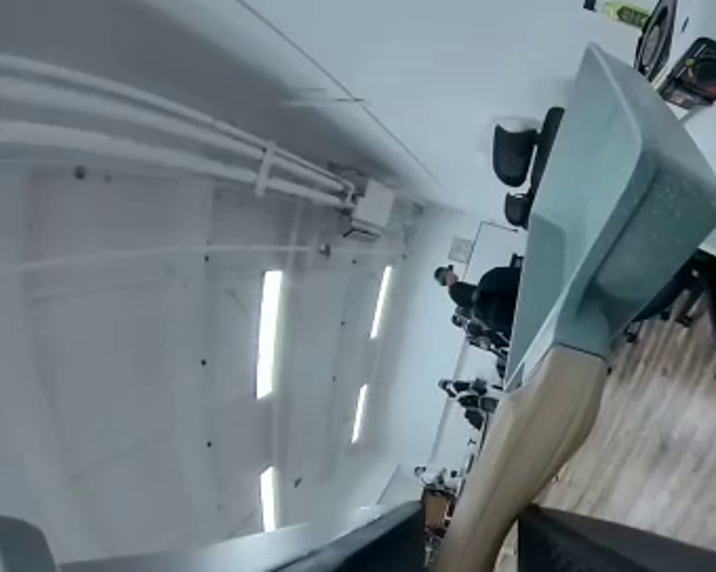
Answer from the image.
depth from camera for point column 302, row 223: 425 cm
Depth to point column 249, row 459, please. 426 cm
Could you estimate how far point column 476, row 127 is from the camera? 189 cm
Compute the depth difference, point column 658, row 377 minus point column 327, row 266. -384 cm
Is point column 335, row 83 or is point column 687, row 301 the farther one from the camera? point column 335, row 83
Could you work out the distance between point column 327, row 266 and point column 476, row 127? 340 cm
